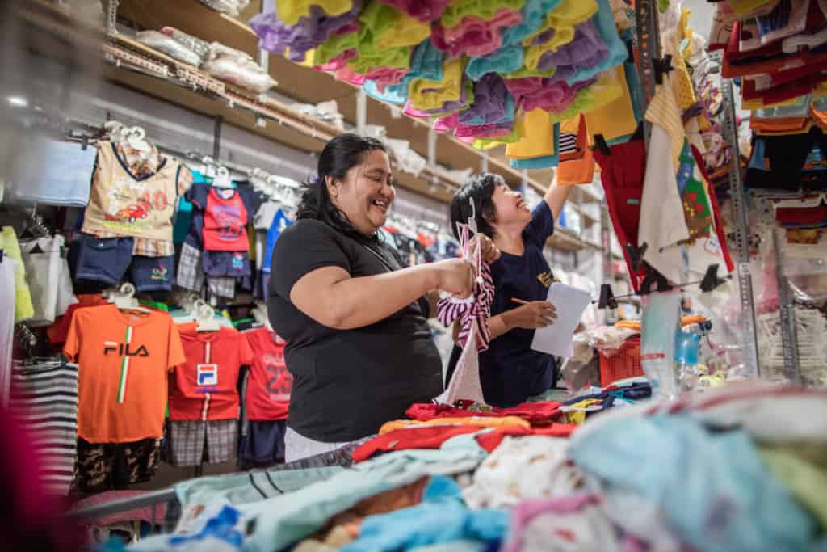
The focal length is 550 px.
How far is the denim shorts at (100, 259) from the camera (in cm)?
270.9
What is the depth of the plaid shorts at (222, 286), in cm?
318.2
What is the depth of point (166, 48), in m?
2.811
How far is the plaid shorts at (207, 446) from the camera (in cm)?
305.9
